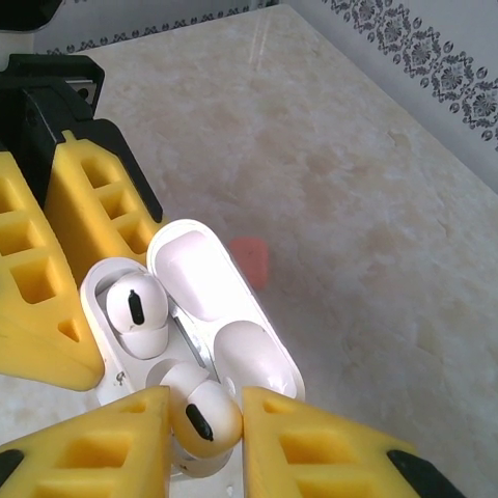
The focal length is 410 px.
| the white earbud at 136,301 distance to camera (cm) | 9.6 |
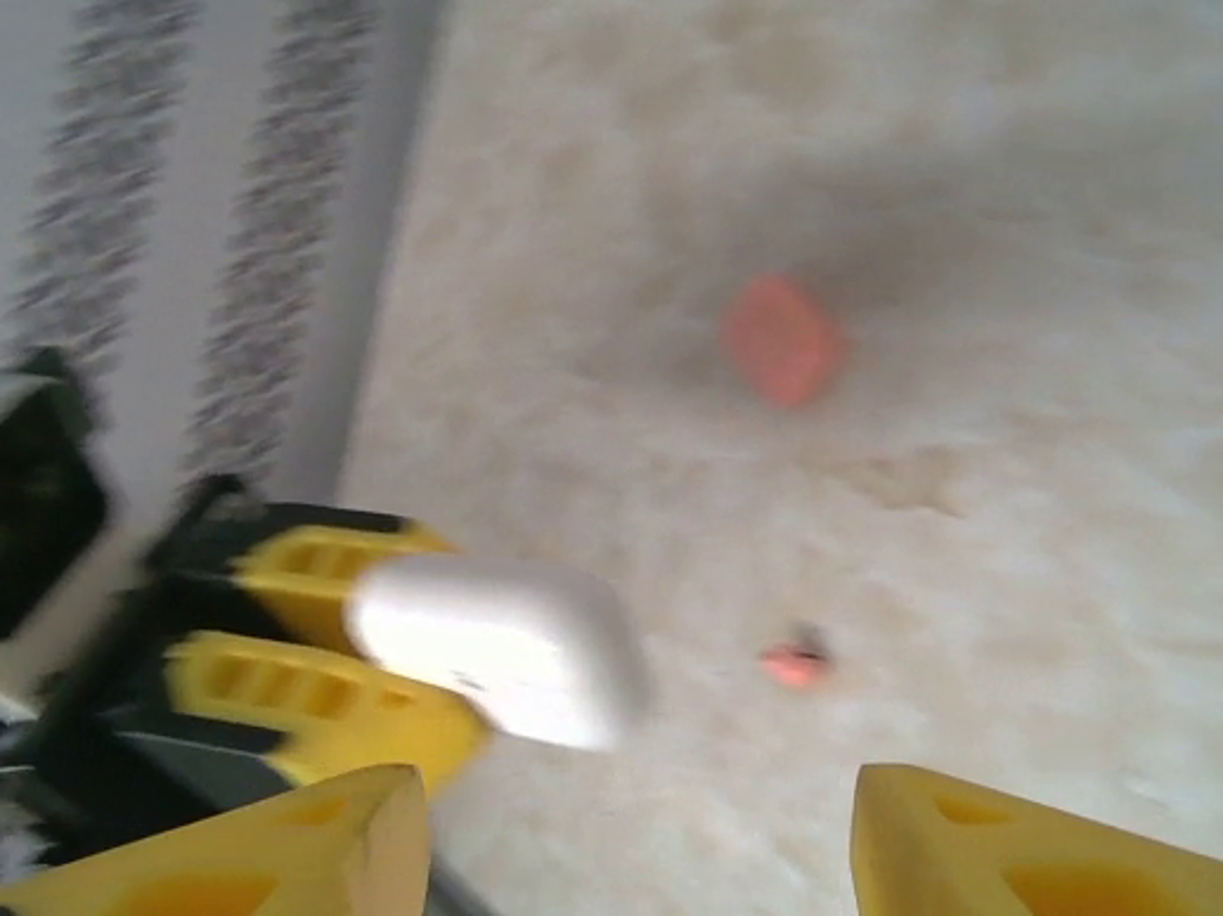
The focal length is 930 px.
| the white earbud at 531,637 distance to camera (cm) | 16.5 |
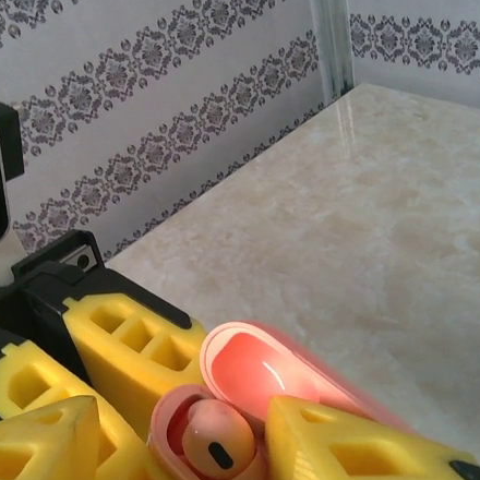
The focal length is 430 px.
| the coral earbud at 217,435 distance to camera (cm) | 8.9 |
